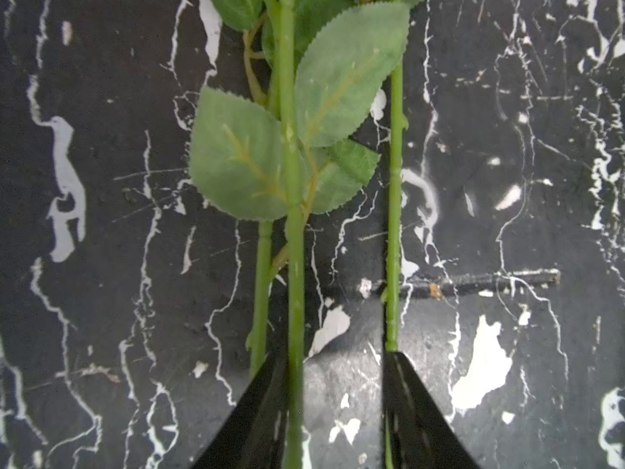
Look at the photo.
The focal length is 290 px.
Q: Can the hand, opened 4 cm, get around the leaves at x=239, y=161?
A: Yep.
